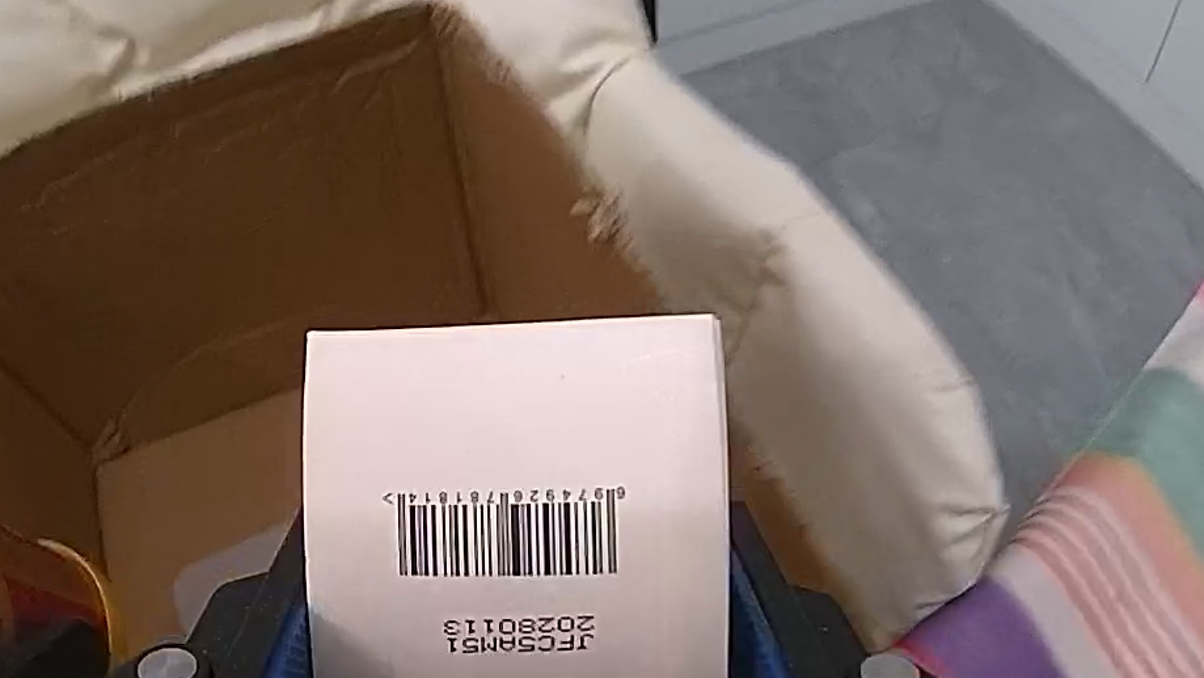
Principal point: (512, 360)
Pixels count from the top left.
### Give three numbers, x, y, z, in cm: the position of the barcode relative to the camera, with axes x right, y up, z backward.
(0.2, -2.5, -8.8)

